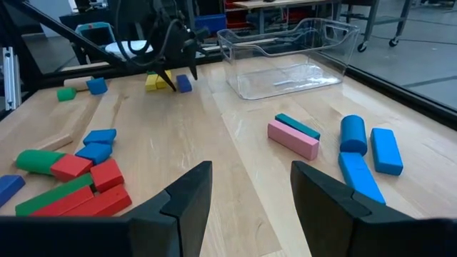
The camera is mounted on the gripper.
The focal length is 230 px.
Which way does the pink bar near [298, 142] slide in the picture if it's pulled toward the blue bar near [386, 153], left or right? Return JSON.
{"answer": "right"}

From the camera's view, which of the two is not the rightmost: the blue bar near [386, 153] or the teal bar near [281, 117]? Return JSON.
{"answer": "the teal bar"}

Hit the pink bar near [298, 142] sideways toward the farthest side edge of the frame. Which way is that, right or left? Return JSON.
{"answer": "left"}

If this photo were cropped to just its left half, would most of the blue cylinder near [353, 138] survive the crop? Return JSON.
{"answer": "no"}

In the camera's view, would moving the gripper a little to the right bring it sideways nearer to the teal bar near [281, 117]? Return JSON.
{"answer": "yes"}

